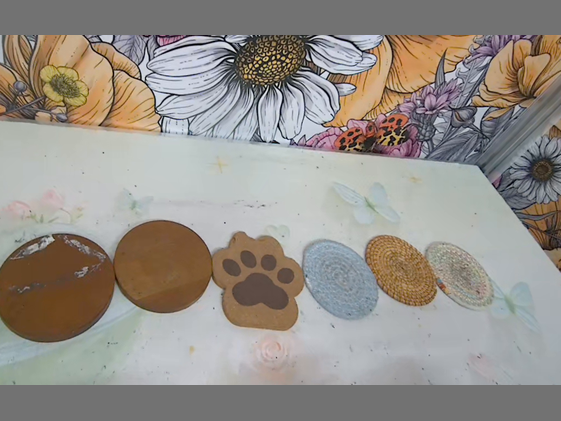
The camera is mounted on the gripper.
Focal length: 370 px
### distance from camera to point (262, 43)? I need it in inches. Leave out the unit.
20.5

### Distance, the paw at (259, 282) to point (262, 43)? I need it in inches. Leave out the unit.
12.1

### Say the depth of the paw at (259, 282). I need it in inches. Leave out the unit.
17.5

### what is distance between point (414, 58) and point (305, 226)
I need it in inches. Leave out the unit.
12.3

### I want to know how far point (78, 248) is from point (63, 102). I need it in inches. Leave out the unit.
9.3

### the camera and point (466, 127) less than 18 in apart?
No.

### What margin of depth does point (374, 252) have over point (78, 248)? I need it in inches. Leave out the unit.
7.1

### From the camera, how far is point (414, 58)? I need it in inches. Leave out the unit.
24.4

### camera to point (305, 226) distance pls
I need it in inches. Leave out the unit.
21.3

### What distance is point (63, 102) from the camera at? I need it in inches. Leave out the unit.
19.5

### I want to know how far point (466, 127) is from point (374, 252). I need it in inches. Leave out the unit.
15.2

